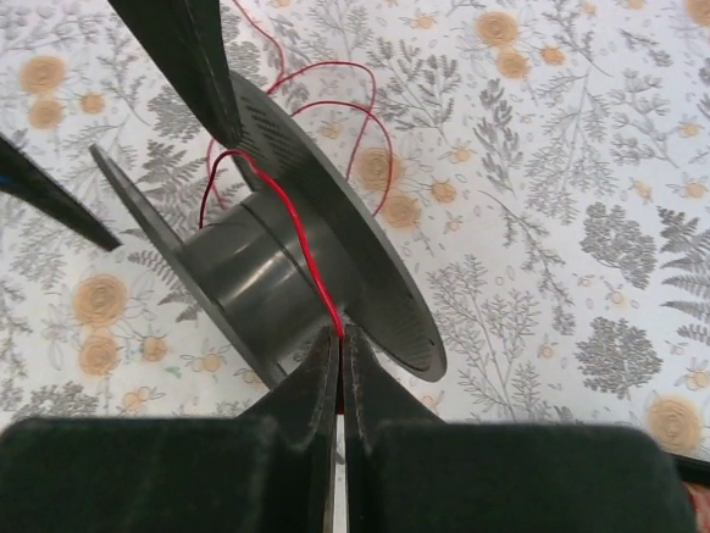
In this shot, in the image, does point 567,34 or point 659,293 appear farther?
point 567,34

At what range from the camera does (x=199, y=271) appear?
0.700 ft

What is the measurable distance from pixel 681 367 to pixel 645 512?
15.64 inches

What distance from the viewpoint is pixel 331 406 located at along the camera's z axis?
8.6 cm

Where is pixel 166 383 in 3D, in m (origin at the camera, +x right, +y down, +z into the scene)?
(-0.134, 0.083, 0.336)

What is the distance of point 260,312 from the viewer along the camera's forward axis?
217mm

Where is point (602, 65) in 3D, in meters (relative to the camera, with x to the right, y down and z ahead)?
(0.222, -0.181, 0.433)

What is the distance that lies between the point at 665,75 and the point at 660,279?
0.195 m

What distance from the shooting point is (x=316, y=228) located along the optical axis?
0.225m

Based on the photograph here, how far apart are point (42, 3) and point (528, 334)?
513 millimetres

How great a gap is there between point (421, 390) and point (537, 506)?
1.056 ft

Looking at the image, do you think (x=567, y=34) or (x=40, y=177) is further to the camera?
(x=567, y=34)

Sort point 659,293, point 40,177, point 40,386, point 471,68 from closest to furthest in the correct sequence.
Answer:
point 40,177 < point 40,386 < point 659,293 < point 471,68

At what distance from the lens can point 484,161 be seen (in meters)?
0.399

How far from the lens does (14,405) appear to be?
1.074 feet

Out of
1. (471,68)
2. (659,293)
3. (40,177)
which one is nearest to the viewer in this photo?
(40,177)

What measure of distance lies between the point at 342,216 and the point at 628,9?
0.425 m

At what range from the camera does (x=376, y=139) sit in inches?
15.80

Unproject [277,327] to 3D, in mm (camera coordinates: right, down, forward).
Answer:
(-36, 28, 223)

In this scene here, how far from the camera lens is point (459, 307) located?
0.361 m

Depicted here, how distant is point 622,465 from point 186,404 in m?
0.340

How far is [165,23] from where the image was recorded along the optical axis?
0.134 meters
